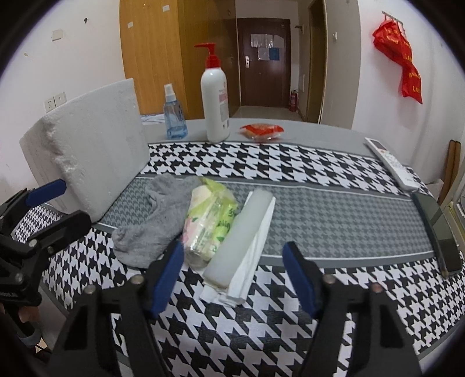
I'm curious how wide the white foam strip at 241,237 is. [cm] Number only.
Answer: 2.2
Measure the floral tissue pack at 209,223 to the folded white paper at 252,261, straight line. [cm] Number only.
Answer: 4.9
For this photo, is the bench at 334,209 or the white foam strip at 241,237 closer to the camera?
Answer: white foam strip
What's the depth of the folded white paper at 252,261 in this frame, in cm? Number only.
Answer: 13.6
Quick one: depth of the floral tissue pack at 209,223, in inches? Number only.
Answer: 6.0
